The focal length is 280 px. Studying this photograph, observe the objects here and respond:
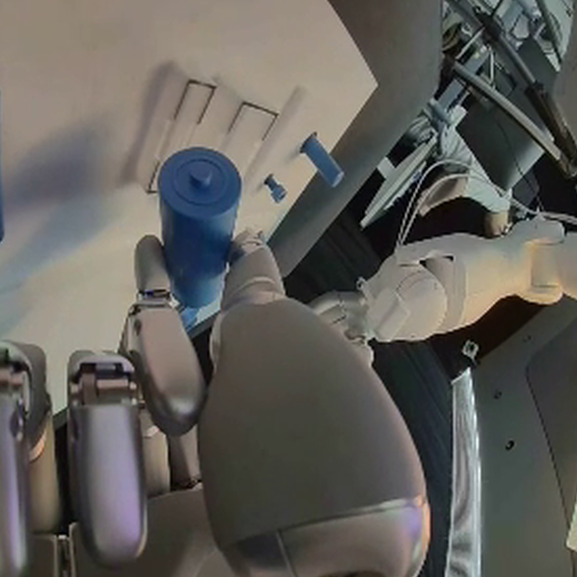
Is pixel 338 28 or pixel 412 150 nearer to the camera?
pixel 338 28

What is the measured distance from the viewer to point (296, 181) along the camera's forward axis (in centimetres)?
33.2

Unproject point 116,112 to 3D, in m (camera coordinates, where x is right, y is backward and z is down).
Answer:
(-0.069, -0.098, -0.064)

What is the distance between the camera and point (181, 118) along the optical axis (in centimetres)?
11.8

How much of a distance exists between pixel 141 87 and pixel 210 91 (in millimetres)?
32

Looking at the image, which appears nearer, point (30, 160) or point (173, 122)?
point (30, 160)

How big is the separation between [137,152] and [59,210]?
0.150 ft

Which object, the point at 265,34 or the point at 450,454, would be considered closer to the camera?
the point at 265,34

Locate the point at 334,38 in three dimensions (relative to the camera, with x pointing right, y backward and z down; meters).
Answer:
(0.042, -0.185, -0.147)

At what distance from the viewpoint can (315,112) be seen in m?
0.241

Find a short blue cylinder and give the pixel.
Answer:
[202,229]

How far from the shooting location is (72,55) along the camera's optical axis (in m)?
0.066

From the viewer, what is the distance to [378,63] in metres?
0.274

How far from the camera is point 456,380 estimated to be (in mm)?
2707

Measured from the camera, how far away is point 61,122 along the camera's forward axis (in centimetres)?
7.8

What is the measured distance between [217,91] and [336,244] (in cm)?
202.0

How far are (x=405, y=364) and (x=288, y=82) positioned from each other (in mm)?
2142

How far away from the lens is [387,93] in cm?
36.0
